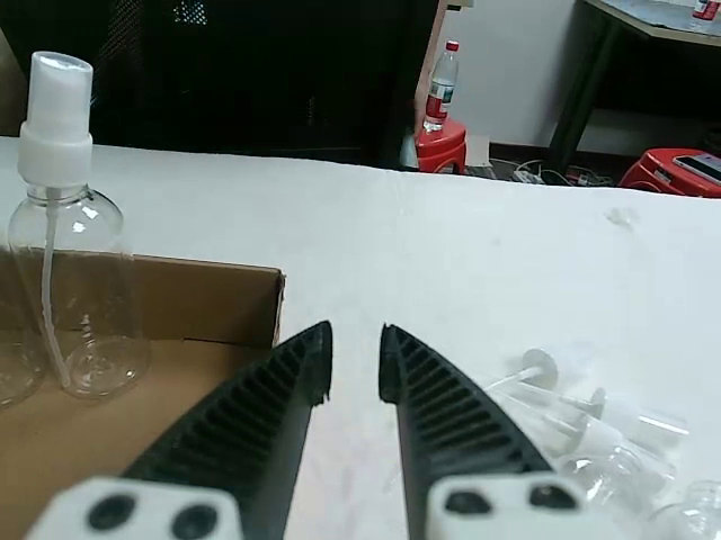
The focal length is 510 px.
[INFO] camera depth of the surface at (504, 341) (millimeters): 315
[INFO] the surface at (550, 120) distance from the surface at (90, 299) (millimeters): 2203
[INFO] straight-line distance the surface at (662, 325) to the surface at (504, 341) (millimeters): 118
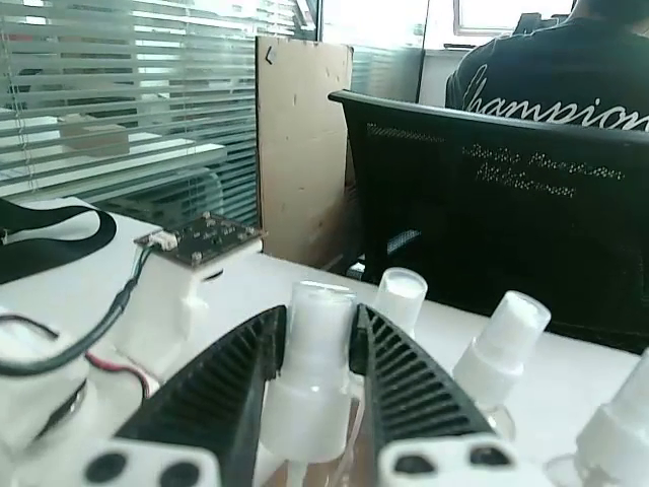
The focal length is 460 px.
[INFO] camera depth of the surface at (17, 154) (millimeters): 854
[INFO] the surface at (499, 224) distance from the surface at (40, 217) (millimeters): 612
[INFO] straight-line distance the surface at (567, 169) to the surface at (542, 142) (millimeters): 39
